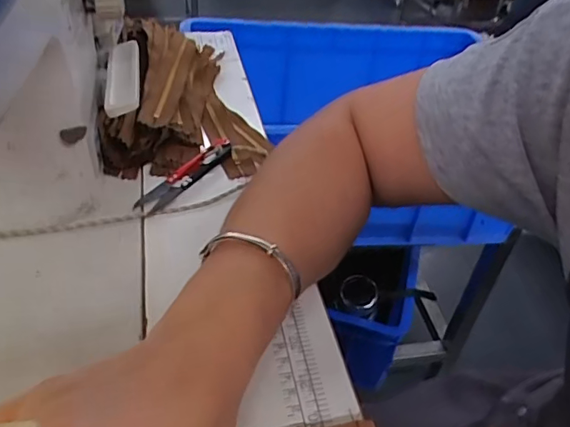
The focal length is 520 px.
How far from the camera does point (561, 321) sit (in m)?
1.07

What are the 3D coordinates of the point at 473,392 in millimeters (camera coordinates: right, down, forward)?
(179, 170, 495)

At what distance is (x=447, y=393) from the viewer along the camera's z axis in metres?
0.51

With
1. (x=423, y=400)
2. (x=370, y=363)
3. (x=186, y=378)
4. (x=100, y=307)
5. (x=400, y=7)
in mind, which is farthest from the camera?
(x=400, y=7)

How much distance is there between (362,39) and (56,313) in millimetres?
707

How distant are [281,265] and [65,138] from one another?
165 mm

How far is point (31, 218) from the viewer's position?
0.35 metres

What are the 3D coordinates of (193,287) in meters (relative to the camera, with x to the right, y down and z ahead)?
(-0.049, 0.040, 0.280)

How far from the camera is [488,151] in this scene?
300 mm

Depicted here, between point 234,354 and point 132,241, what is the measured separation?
15.4 centimetres

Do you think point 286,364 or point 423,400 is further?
point 423,400

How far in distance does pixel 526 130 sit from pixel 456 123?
1.61 inches

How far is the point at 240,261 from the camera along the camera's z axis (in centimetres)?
28.2

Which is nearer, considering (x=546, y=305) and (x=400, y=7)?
(x=546, y=305)

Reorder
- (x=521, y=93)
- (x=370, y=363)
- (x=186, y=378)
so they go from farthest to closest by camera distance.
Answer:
(x=370, y=363), (x=521, y=93), (x=186, y=378)

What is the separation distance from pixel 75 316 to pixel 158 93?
0.780ft

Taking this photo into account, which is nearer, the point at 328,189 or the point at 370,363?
the point at 328,189

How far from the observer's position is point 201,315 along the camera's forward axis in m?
0.26

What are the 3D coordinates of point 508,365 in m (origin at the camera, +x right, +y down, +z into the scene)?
(0.457, 0.311, 1.066)

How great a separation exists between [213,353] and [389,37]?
753 millimetres

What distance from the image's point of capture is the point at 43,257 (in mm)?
343

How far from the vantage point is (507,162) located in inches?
11.65

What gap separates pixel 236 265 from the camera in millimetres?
280
